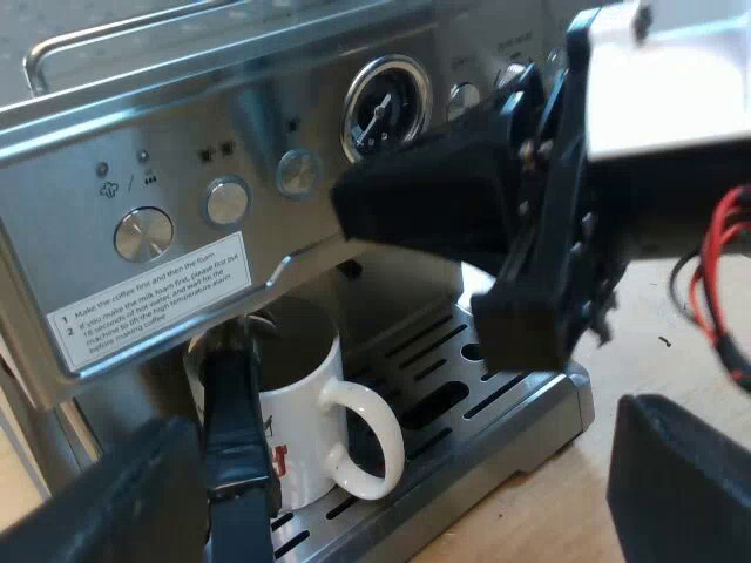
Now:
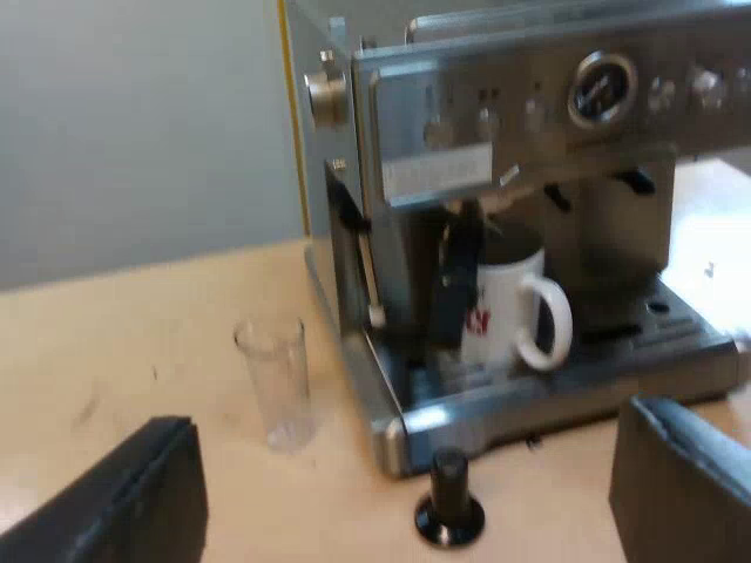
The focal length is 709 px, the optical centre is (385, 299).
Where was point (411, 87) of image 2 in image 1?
[64, 169]
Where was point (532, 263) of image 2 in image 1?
[327, 364]
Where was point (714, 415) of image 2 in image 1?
[566, 467]
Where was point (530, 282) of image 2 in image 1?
[333, 394]
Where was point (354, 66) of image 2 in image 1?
out of view
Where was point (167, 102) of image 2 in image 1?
out of view
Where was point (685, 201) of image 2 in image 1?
hidden
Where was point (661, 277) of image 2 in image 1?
[459, 304]
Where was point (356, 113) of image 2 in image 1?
out of view
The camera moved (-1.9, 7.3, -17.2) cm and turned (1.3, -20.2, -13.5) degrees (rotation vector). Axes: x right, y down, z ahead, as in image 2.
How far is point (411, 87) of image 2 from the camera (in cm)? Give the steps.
Same point in image 1: (64, 169)
Lens distortion: small
Without the rotation = (64, 169) rotated by (-1.3, 20.2, 13.5) degrees = (365, 158)
Parallax in y = 158 - 87 = 71 px
Pixels from centre = 158 - 299 = -141 px
Depth = (focal length × move down - pixels from centre × move ahead) / parallax = (709 × 7.3 - (-141) × (-17.2)) / 71 = (5175.7 - 2425.2) / 71 = 2750.5 / 71 = 38.7 cm
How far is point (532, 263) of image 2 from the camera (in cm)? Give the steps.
Same point in image 1: (327, 364)
Lens distortion: small
Without the rotation = (327, 364) rotated by (-1.3, 20.2, 13.5) degrees = (563, 397)
Parallax in y = 397 - 263 = 134 px
Pixels from centre = 397 - 299 = 98 px
Depth = (focal length × move down - pixels from centre × move ahead) / parallax = (709 × 7.3 - 98 × (-17.2)) / 134 = (5175.7 - (-1685.6)) / 134 = 6861.3 / 134 = 51.2 cm
